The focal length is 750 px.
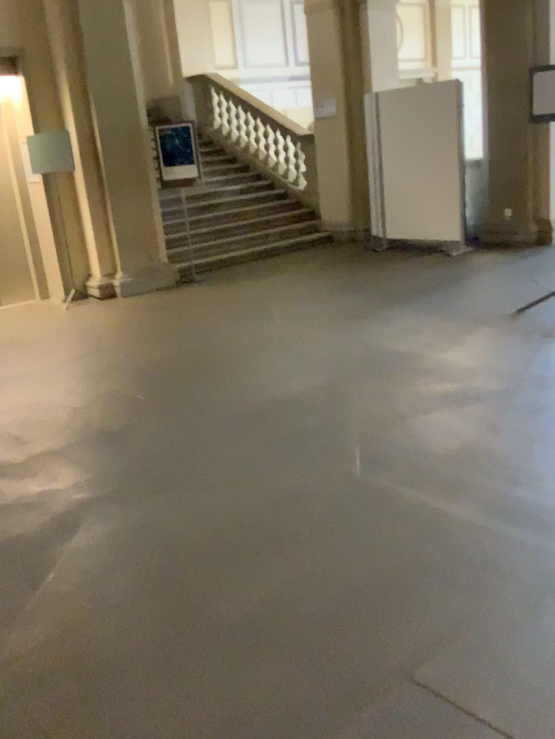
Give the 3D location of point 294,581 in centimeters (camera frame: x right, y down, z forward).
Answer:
(6, 76, 271)

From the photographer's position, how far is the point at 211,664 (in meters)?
2.32

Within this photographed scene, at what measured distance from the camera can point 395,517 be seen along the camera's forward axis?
3.08 metres

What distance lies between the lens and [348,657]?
7.54 ft

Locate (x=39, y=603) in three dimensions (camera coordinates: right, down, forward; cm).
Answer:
(-86, 85, 273)

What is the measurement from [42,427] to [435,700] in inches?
123

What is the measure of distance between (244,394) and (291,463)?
1.10m

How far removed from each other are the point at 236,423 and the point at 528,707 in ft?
8.12

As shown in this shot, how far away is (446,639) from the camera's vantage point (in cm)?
233

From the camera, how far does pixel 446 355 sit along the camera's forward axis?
16.4ft

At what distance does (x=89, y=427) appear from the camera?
446 cm

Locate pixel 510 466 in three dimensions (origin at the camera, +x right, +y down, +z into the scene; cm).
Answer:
(104, 44, 340)

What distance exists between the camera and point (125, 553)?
3.01m

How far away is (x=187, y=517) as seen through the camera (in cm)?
325

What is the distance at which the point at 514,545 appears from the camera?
9.15ft

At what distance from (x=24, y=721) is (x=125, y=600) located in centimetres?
59
